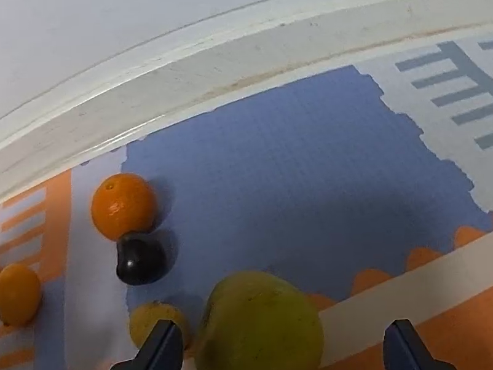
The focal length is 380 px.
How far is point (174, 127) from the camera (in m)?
0.27
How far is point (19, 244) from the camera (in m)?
0.23
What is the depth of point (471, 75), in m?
0.25
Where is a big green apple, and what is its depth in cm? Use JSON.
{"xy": [259, 335], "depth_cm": 11.5}
